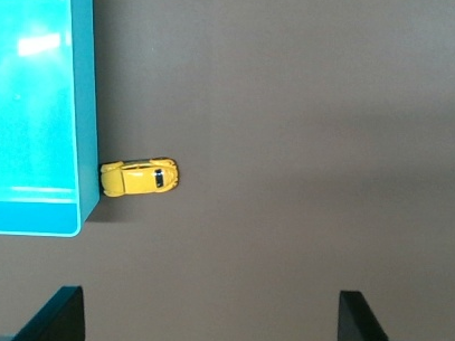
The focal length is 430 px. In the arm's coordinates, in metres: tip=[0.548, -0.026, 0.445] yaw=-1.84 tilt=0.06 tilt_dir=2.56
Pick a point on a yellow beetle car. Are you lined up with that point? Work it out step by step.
Yellow beetle car: at (135, 177)
Where the gripper would land: (237, 150)
Gap right in the picture ≈ -0.138 m
Gap up in the picture ≈ -0.030 m
Picture right, in the arm's axes = (cos(yaw), sin(yaw)) = (cos(-1.84), sin(-1.84)) = (-0.266, -0.964)
Picture up, in the arm's axes = (-sin(yaw), cos(yaw)) = (0.964, -0.266)
Move = gap right × picture right + gap up × picture up = -0.138 × (-0.266, -0.964) + (-0.030) × (0.964, -0.266) = (0.008, 0.141) m
Target = tip + move = (0.548, -0.026) + (0.008, 0.141) = (0.556, 0.115) m
Length of the move = √(0.008² + 0.141²) = 0.141 m
Lined up (within 0.02 m)? 0.141 ≥ 0.02, so no
